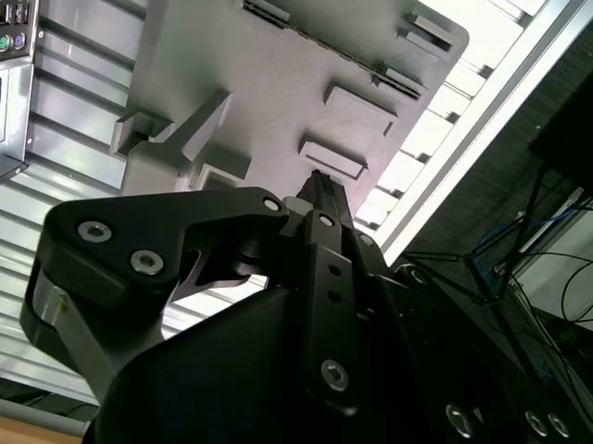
- Order the spot at column 340, row 53 and the spot at column 96, row 138 by distance to the camera: which is closest?
- the spot at column 340, row 53
- Order the spot at column 577, row 343 and the spot at column 342, row 93 by distance to the camera: which is closest?
- the spot at column 342, row 93
- Order the spot at column 441, row 240 and the spot at column 118, row 371 by distance to the camera: which is closest?
- the spot at column 118, row 371
- Work out how far the spot at column 463, row 270 is from the spot at column 96, row 138.
- 131.0 cm
- How far away from the viewer does the spot at column 463, row 270 sit?
- 133.2 cm
- How distant is the spot at column 441, row 240 from the spot at column 577, row 343?
- 74.2 cm
- How distant is the spot at column 340, row 53 from the spot at column 342, row 93?
- 2.9 cm
